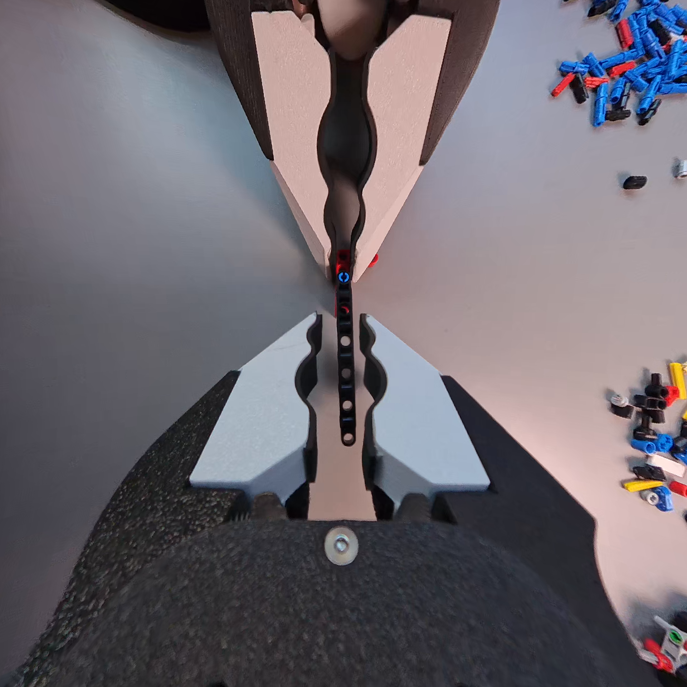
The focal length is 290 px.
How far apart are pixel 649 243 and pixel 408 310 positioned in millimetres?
166

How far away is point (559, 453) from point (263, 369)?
193mm

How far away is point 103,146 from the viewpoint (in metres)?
0.156

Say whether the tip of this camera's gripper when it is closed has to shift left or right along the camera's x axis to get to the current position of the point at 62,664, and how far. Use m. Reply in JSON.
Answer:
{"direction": "left", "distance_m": 0.038}

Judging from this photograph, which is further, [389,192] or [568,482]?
[568,482]

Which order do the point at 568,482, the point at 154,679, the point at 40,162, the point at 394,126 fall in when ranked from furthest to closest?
1. the point at 568,482
2. the point at 40,162
3. the point at 394,126
4. the point at 154,679

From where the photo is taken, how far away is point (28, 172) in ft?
0.500

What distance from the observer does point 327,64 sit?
99 mm

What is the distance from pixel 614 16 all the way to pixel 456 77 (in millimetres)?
190

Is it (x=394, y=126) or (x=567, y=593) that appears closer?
(x=567, y=593)

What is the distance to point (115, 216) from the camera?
0.514 feet

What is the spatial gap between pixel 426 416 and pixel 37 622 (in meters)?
0.236

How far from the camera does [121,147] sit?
157 millimetres

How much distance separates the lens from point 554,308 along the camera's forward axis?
18.1cm

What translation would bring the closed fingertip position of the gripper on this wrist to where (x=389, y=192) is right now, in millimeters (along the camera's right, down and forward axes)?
(20, -50, -29)

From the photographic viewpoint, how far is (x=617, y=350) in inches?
7.26

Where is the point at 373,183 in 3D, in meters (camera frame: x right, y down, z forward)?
(0.013, -0.067, 0.122)

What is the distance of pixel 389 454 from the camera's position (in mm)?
69

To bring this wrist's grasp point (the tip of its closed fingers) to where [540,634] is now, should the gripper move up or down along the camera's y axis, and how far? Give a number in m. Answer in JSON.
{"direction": "down", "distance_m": 0.055}

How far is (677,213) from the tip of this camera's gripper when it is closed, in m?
0.231

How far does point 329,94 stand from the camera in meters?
0.104

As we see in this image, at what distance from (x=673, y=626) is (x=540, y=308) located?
206 millimetres

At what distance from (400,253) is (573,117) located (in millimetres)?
141

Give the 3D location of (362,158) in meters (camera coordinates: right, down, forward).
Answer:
(0.011, -0.109, 0.169)

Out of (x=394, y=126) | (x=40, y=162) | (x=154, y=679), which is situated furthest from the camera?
(x=40, y=162)

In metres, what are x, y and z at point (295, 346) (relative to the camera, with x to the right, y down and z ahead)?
(-0.018, 0.001, 0.107)

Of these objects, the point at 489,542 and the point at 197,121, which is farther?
the point at 197,121
